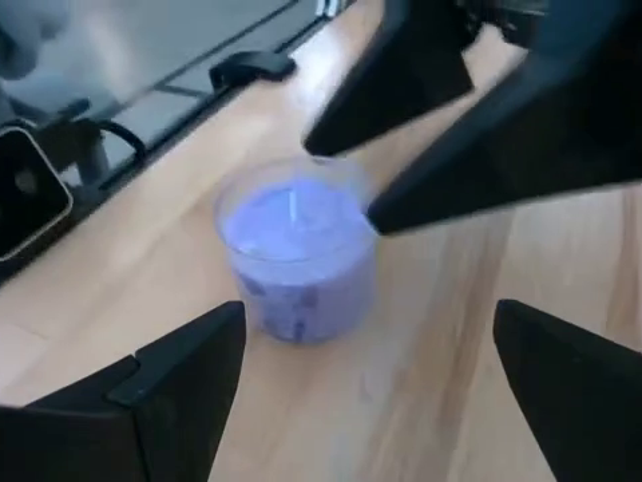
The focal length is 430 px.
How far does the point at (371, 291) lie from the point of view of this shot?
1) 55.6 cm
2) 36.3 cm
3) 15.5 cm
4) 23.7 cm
3
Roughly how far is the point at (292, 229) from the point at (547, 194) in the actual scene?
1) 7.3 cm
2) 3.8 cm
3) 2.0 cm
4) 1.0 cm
1
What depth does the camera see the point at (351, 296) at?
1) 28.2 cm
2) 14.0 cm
2
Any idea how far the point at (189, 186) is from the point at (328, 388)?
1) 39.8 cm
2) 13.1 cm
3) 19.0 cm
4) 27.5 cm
2
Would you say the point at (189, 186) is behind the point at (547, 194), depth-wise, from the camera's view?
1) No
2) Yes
2
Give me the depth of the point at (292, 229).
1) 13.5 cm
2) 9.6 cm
1
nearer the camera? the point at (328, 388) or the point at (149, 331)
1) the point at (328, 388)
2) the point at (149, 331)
1
